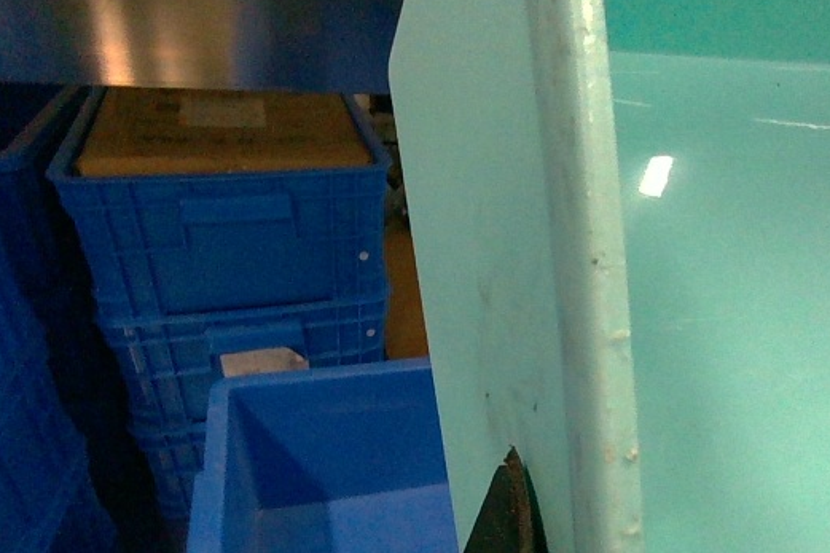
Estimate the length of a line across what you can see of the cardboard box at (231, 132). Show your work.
Actual size ~ 28.3 cm
Edges: (90, 132), (357, 132)
Size in pixels = 357 - 90 = 267 px
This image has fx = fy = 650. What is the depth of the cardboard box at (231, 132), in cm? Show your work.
Depth = focal length * actual size / size in pixels = 650 * 28.3 / 267 = 68.9 cm
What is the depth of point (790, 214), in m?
0.185
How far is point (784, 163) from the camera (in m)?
0.187
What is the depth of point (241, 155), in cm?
68.3
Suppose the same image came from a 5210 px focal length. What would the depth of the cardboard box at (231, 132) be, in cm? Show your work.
Depth = focal length * actual size / size in pixels = 5210 * 28.3 / 267 = 552.2 cm
